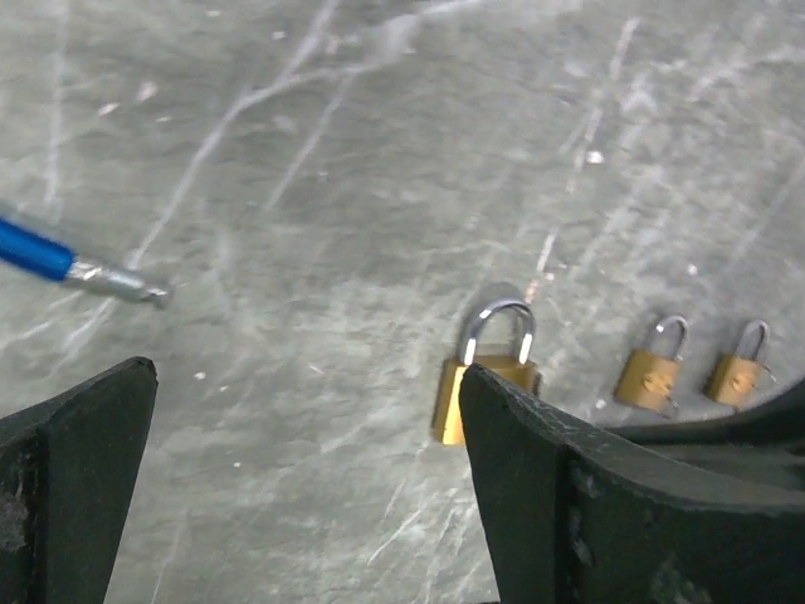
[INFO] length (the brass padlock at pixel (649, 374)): 6 centimetres
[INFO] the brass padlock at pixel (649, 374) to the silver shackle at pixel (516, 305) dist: 11 centimetres
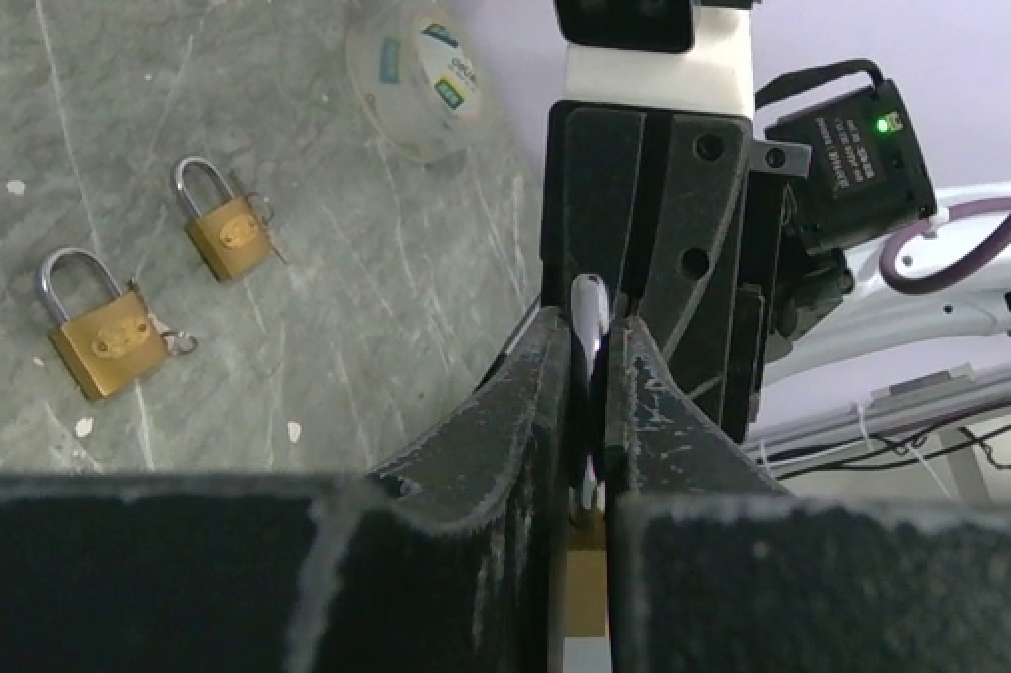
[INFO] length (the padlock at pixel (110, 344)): 6 centimetres
